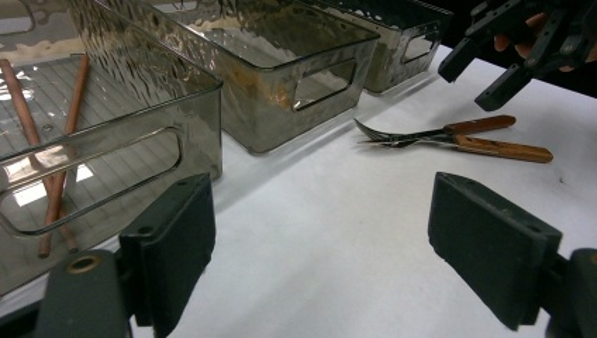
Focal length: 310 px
Report the depth value at the point at (92, 233). In inches, please. Round it. Digits only.
=> 7
How long would a straight line from the point at (209, 302) to the point at (532, 42) be? In inches, please. Round it. Digits only.
=> 14
Measure the straight-line distance from the point at (30, 179) to the point at (375, 273). In inches, please. Round it. Digits only.
=> 7
How far would I have to move to get from the point at (363, 155) to the point at (92, 233) in a straight line? In inches, please. Round it. Digits only.
=> 8
